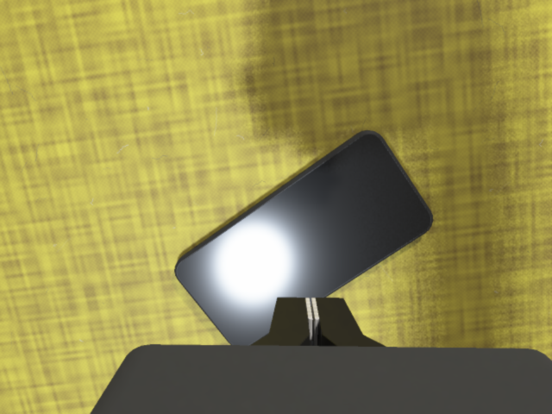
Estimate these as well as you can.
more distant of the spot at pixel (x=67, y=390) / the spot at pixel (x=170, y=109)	The spot at pixel (x=67, y=390).
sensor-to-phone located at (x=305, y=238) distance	0.248 m.
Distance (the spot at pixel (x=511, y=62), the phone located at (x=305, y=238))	0.144 m.
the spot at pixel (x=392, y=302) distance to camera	0.265 m.
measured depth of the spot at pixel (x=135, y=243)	0.259 m.
